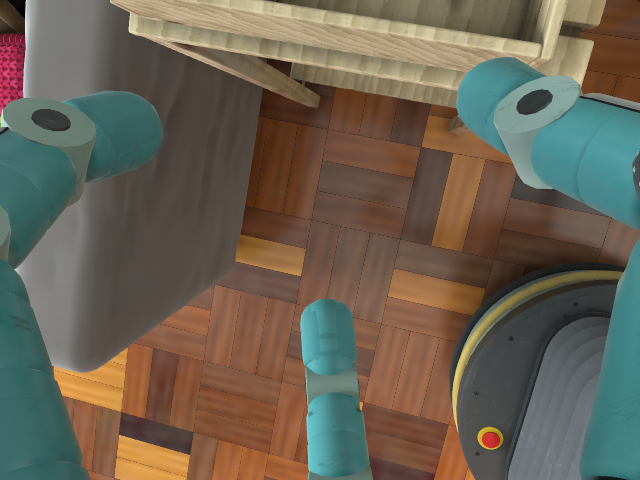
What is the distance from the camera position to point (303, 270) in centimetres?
120.6

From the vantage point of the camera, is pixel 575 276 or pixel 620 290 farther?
pixel 575 276

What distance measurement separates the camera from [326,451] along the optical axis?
137 millimetres

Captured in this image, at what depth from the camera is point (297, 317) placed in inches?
48.48

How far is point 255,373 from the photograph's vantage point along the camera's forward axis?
50.45 inches

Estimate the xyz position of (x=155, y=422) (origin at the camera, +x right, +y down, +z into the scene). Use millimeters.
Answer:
(-460, 510, 1361)

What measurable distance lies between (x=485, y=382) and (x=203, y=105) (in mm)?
711

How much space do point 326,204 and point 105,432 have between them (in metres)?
0.925

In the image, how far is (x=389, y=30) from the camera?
28.3cm

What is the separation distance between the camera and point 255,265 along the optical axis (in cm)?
122.4

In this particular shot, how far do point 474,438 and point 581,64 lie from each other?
79.7 cm

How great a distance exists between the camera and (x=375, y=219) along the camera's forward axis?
45.36 inches

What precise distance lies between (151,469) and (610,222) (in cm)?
135.7

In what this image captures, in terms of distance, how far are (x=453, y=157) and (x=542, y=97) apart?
3.440 feet

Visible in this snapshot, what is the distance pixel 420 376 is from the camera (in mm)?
1206

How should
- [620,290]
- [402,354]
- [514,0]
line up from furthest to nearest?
[402,354] > [514,0] > [620,290]

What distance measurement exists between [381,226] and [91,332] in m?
0.704

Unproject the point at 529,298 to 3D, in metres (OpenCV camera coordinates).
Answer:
(0.410, 0.114, 0.952)

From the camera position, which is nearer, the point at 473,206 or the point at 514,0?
the point at 514,0

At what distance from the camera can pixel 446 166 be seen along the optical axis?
1103 mm

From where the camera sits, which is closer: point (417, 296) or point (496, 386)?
point (496, 386)

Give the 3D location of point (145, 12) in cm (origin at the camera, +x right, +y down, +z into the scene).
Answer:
(-13.1, -17.1, 36.5)

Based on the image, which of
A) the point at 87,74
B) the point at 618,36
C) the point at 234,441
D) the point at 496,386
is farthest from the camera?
the point at 234,441
